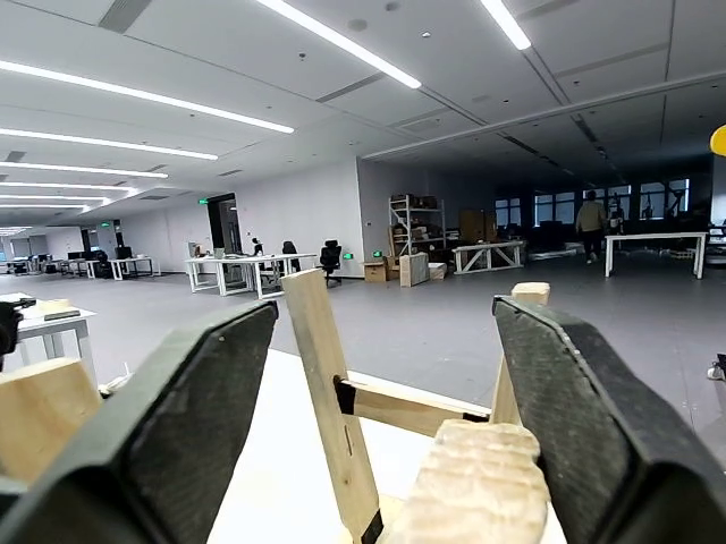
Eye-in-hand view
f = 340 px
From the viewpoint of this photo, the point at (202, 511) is 66 mm away.
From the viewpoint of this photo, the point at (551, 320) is 74 mm away.
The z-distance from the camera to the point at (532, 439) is 78 mm.
